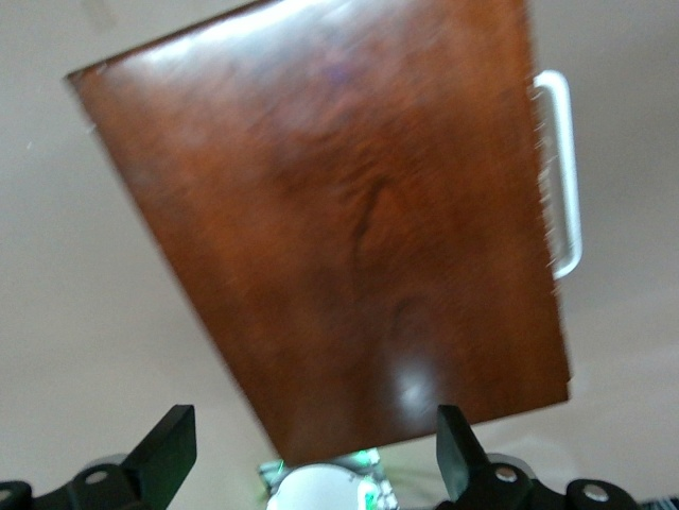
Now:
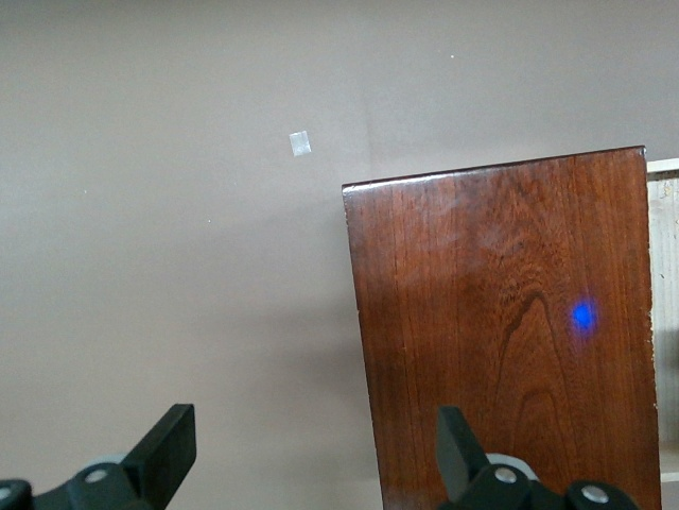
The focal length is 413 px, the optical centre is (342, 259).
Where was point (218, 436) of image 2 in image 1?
[139, 375]
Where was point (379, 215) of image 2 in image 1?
[135, 111]
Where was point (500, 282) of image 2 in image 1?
[328, 174]
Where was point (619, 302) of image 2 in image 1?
[496, 171]
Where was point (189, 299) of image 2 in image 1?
[49, 245]
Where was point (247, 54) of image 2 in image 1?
out of view
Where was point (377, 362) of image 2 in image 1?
[204, 304]
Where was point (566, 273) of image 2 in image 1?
[417, 144]
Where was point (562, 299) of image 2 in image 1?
[419, 181]
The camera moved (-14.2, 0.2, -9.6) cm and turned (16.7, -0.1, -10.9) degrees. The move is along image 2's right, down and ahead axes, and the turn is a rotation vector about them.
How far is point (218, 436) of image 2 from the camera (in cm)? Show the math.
Same point in image 1: (139, 375)
Lens distortion: small
With the camera's turn undone = (139, 375) rotated by (-16.7, 0.1, 10.9) degrees = (82, 471)
Parallax in x = 82 - 218 = -136 px
Pixels from centre = 82 - 342 = -260 px
Depth = (focal length * move right - pixels from centre * move ahead) / parallax = (413 * (-14.2) - (-260) * (-9.6)) / (-136) = (-5864.6 - 2496) / (-136) = -8360.6 / (-136) = 61.5 cm
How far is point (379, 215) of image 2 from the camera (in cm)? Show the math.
Same point in image 1: (135, 111)
Lens distortion: small
With the camera's turn undone = (135, 111) rotated by (-16.7, 0.1, 10.9) degrees = (169, 204)
Parallax in x = 169 - 379 = -210 px
Pixels from centre = 169 - 342 = -173 px
Depth = (focal length * move right - pixels from centre * move ahead) / parallax = (413 * (-14.2) - (-173) * (-9.6)) / (-210) = (-5864.6 - 1660.8) / (-210) = -7525.4 / (-210) = 35.8 cm
